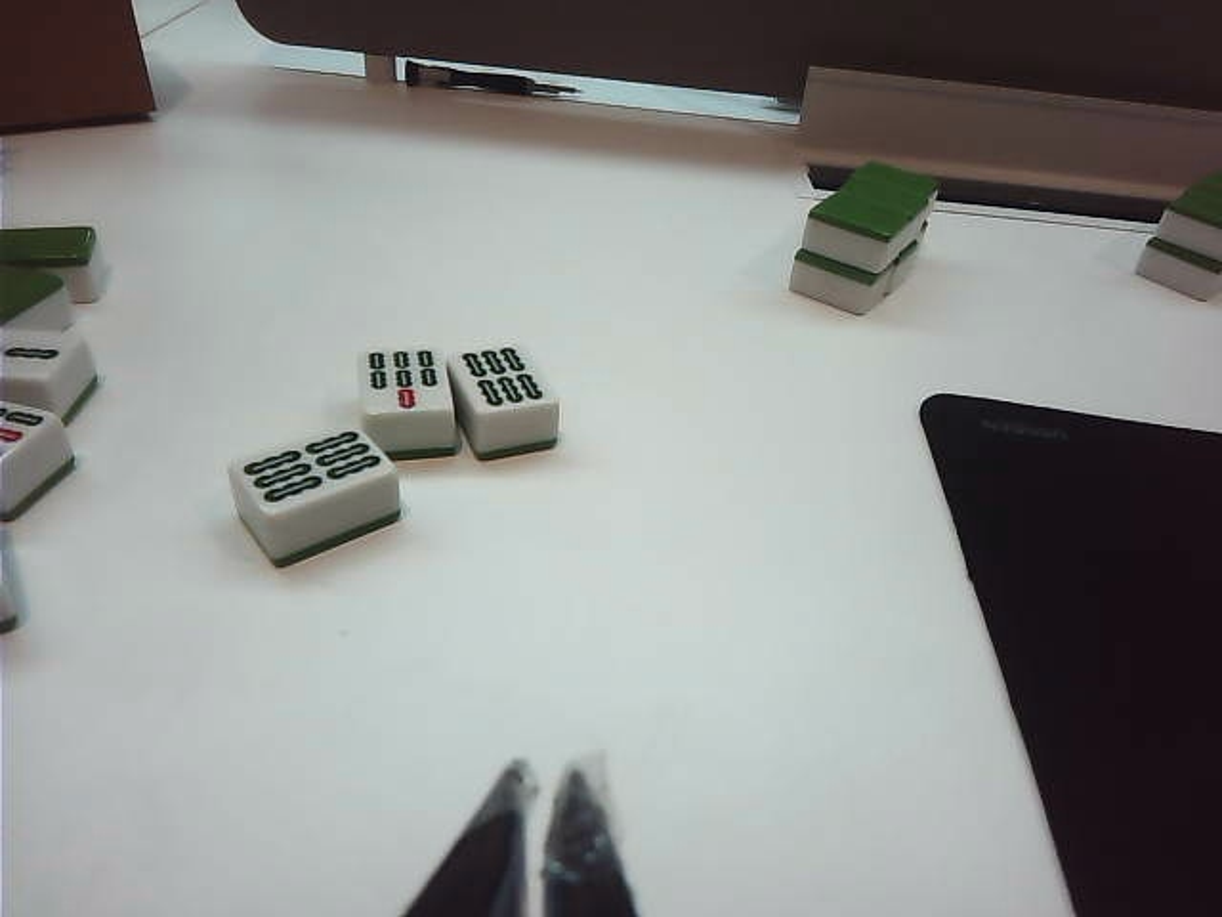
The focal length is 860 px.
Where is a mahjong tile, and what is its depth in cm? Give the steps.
Pixel: (312, 495)
Edge pixels: (242, 518), (394, 467)
Size in pixels = √((394 − 242)² + (518 − 467)²) = 160 px
Actual size ≈ 4.9 cm
Distance from the camera = focal length × actual size / size in pixels = 860 × 4.9 / 160 = 26.3 cm
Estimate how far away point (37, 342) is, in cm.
33.3
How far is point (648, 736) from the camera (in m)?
0.239
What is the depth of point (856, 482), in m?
0.340
